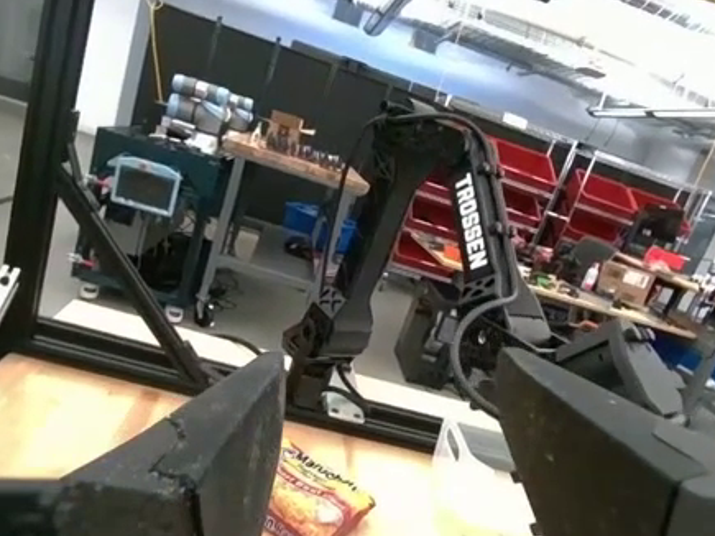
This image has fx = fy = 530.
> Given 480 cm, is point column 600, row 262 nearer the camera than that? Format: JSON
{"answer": true}
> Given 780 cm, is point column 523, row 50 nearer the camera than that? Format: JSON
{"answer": true}
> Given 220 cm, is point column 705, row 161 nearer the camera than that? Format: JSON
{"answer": false}
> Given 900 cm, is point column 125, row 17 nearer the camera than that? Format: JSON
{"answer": true}
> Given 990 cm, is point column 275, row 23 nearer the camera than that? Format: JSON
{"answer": true}
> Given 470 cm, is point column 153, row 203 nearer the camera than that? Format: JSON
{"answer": true}
